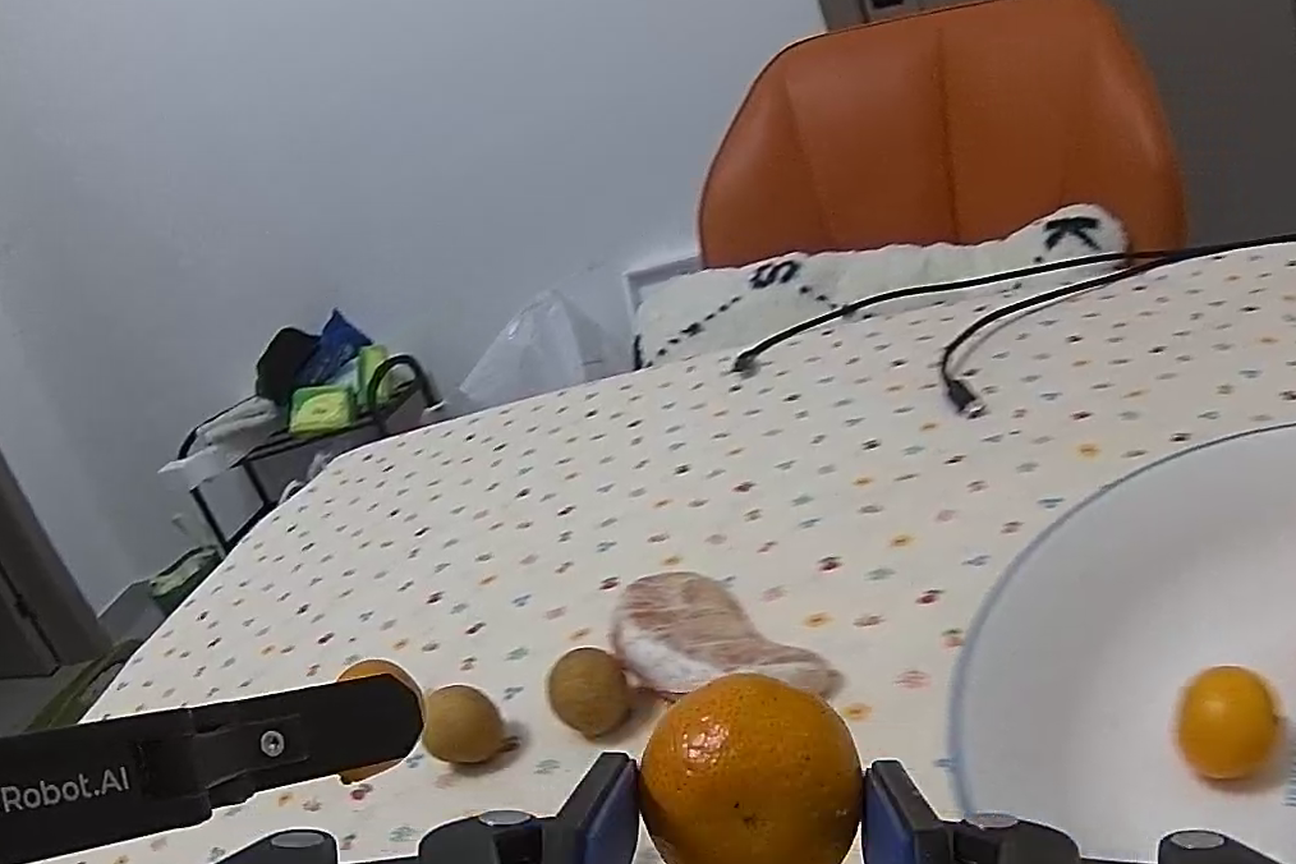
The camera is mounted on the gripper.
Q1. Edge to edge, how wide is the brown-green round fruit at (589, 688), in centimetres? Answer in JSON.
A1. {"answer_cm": 2.7}

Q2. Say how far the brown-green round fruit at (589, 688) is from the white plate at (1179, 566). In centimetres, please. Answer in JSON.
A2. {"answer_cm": 17.0}

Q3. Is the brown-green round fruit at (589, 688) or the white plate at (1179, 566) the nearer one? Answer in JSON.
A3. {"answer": "white plate"}

